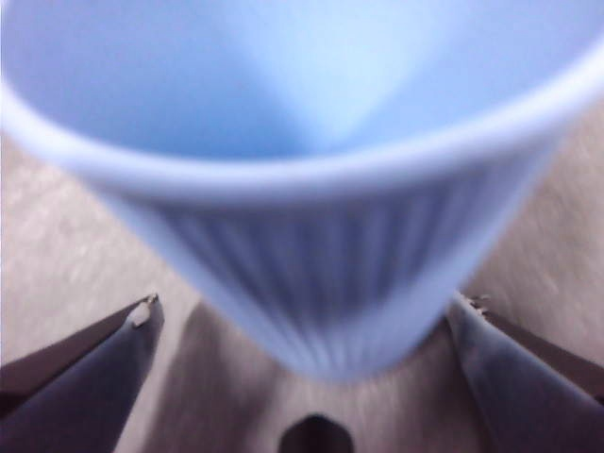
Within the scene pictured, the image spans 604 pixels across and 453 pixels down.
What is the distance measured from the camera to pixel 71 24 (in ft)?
0.266

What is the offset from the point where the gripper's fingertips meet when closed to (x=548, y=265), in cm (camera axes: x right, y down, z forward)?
(7.6, -1.3, 0.2)

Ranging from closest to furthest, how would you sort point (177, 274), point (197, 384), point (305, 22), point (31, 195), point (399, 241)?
1. point (399, 241)
2. point (305, 22)
3. point (197, 384)
4. point (177, 274)
5. point (31, 195)

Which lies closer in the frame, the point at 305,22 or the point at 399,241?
the point at 399,241

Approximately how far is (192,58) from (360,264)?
2.53 inches

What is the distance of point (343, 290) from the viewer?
2.84 inches

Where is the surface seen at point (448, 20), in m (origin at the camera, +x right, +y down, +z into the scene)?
(0.030, -0.045, 0.094)

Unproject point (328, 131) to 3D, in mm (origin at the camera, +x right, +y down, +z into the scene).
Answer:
(5, -26, 119)

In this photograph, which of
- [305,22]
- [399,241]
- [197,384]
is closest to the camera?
[399,241]

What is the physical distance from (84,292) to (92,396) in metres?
0.091

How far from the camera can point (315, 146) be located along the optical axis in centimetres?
12.1

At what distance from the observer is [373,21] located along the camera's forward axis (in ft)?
0.333

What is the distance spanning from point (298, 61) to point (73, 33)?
0.161ft

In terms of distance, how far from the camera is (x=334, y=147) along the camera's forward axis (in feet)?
0.397

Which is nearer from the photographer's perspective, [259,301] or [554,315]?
[259,301]

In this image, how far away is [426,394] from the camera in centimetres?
11.3

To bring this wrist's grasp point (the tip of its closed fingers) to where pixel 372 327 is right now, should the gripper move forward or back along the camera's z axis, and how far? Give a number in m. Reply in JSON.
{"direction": "back", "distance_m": 0.047}

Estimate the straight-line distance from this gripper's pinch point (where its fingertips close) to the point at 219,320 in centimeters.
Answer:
2.9

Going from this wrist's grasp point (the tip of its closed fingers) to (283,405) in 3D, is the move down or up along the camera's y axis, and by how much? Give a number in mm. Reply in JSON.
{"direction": "down", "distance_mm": 25}

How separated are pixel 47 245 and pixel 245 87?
0.107m

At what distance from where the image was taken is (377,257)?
68mm

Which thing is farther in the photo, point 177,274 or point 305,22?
point 177,274

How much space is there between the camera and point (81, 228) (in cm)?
16.3

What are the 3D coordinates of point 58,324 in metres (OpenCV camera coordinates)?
(-0.083, 0.033, 0.142)

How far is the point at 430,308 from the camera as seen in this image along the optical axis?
9.9cm

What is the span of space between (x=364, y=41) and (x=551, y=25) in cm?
4.2

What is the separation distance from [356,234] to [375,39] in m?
0.062
